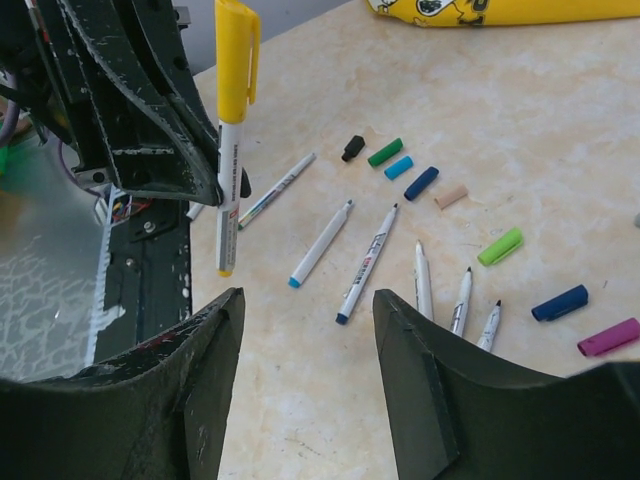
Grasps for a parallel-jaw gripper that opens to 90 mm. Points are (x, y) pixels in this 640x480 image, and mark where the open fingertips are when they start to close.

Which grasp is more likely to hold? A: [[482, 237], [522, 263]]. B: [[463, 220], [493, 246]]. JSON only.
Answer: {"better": "A", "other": "finger_hits_object"}

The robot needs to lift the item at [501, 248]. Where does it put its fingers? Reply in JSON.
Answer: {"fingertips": [[486, 237], [517, 263]]}

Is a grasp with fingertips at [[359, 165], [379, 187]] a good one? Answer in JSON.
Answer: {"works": false, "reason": "misses"}

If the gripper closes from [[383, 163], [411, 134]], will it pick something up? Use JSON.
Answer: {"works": false, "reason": "finger_hits_object"}

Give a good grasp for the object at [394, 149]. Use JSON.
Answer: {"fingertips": [[377, 145], [397, 166]]}

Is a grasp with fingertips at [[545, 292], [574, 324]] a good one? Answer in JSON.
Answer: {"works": true}

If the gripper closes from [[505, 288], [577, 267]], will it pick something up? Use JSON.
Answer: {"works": false, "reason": "misses"}

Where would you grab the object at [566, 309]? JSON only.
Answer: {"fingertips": [[545, 288], [575, 327]]}

